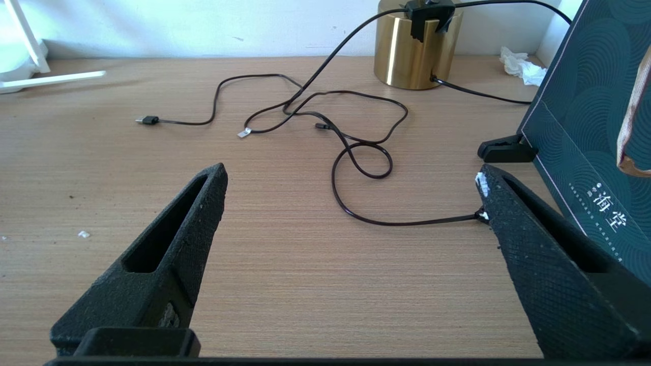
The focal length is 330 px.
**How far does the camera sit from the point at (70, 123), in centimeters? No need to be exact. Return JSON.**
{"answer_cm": 44}

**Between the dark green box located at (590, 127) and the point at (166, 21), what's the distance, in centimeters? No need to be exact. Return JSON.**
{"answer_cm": 59}

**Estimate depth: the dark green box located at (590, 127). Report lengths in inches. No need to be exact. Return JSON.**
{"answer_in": 11}

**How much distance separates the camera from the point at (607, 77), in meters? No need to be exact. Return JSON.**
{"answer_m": 0.27}

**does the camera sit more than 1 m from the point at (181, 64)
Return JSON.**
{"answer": false}

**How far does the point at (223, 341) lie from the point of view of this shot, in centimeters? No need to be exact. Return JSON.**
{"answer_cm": 25}

